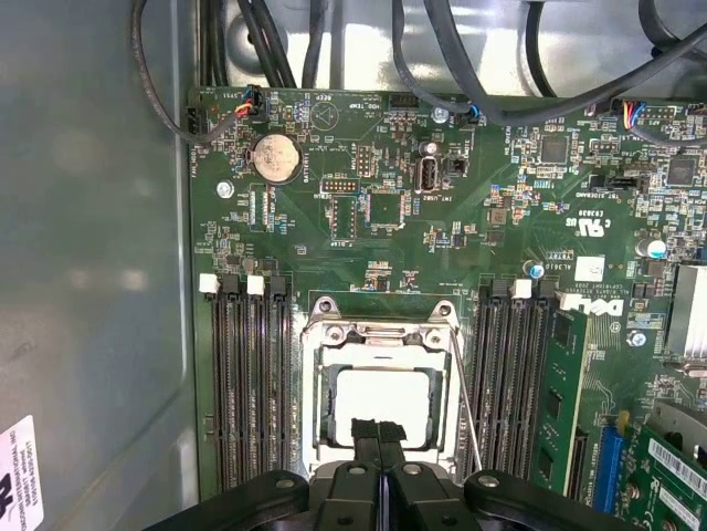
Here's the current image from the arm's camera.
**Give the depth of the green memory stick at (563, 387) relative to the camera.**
Roughly 7.4 inches.

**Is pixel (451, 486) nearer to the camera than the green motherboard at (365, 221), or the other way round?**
Pixel (451, 486).

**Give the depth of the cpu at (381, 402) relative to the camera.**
Roughly 8.1 inches.

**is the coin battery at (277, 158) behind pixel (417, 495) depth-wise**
Yes.

